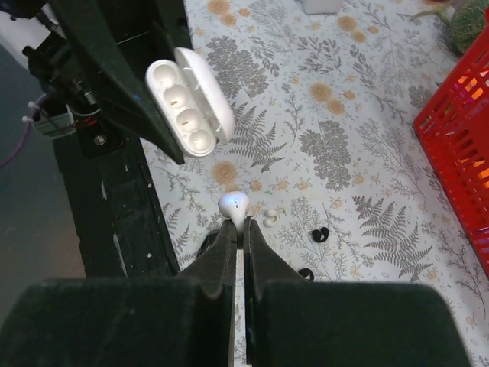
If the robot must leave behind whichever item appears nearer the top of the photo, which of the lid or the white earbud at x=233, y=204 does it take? the white earbud
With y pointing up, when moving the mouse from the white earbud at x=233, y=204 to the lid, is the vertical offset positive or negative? positive
